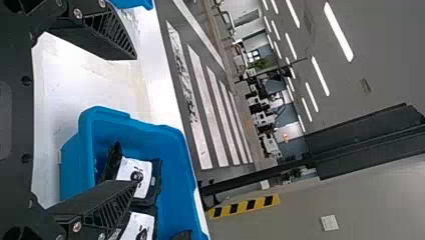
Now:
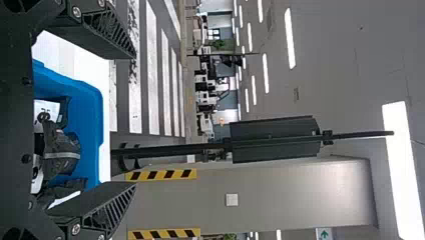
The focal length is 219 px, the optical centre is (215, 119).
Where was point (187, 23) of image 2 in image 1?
[227, 53]
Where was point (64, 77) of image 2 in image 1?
[148, 124]
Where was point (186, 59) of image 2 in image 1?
[235, 86]
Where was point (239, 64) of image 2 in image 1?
[288, 75]
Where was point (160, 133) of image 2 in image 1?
[230, 164]
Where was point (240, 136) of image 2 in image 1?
[320, 147]
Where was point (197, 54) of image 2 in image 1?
[244, 78]
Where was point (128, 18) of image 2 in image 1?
[177, 65]
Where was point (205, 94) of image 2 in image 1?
[262, 114]
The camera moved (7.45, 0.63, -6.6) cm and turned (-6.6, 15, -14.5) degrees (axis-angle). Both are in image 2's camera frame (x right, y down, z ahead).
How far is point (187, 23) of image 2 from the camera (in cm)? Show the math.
Same point in image 1: (227, 53)
Lens distortion: small
Corrected for the turn = (227, 53) rotated by (6.6, -15, 14.5) degrees = (189, 22)
Shift in x = 189 - 187 = 2 px, too small to triangulate
Depth by eye ~ 729.4 cm
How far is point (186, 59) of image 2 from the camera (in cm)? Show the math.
Same point in image 1: (235, 86)
Lens distortion: small
Corrected for the turn = (235, 86) rotated by (6.6, -15, 14.5) degrees = (189, 58)
Shift in x = 189 - 186 = 3 px, too small to triangulate
Depth by eye ~ 716.6 cm
